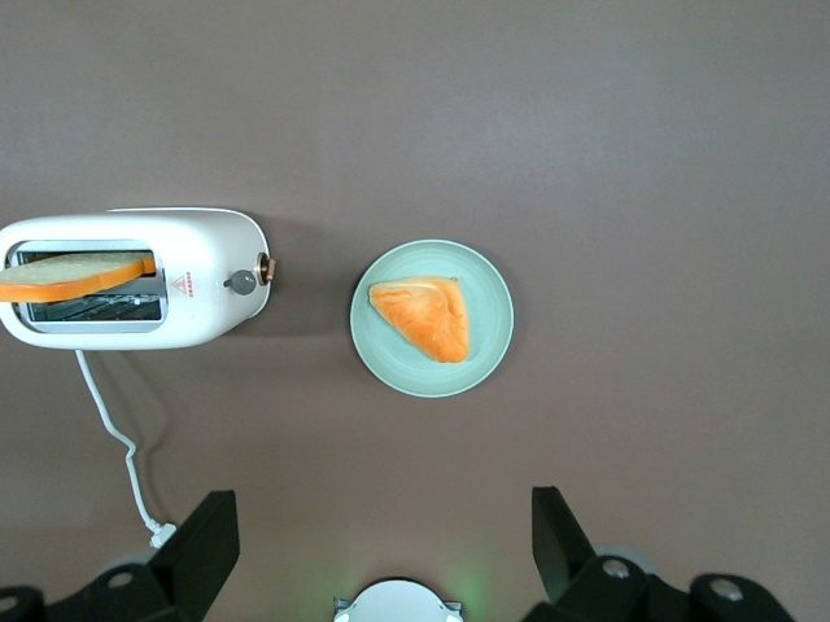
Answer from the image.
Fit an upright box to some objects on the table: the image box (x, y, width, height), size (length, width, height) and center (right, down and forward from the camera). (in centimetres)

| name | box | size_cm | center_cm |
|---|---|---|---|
| light green plate | [350, 240, 164, 158] | [19.5, 19.2, 1.9] | [2.0, 1.0, 62.2] |

